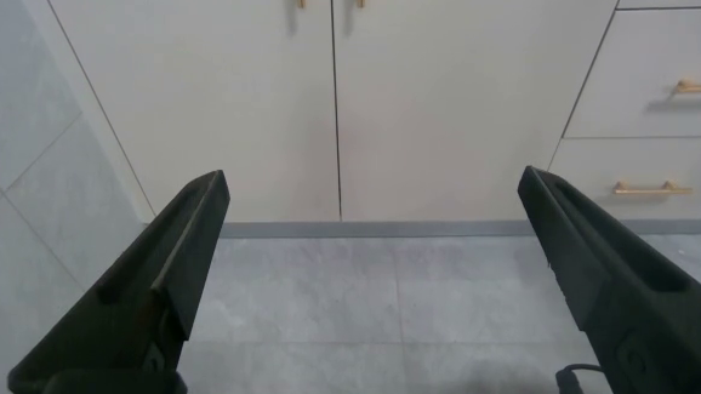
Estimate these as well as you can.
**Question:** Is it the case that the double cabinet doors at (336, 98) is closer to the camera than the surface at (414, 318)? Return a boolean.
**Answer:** true

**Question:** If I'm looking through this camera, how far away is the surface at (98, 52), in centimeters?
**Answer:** It's 61.4 cm away.

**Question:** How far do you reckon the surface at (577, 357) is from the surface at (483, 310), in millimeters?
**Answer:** Looks like 194 mm.

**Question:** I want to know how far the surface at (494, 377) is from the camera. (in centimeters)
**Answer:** The surface at (494, 377) sits about 74.5 cm away.

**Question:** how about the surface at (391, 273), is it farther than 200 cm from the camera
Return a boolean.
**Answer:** false

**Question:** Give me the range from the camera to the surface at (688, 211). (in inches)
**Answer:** 34.9 in or so.

